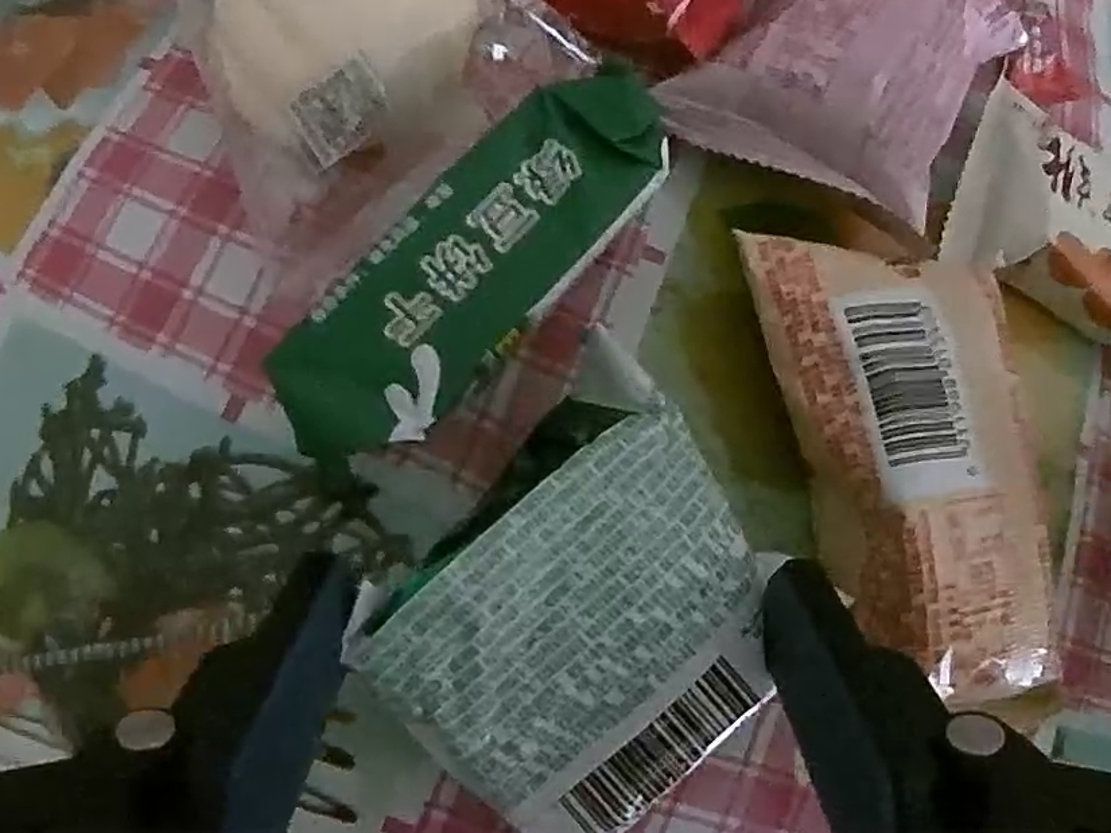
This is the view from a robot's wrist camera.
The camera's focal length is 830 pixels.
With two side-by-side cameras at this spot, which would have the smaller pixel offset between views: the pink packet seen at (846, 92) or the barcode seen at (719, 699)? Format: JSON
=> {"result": "the pink packet"}
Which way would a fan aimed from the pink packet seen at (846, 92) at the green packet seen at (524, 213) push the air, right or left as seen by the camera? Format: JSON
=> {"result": "left"}
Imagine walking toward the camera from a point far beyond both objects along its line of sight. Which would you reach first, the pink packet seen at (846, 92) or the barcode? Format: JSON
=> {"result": "the pink packet"}
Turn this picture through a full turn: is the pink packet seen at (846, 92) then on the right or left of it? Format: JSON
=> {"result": "right"}
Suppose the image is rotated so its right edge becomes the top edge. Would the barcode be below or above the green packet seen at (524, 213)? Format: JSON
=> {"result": "above"}
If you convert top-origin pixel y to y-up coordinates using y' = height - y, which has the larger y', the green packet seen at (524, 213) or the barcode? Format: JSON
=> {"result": "the green packet"}
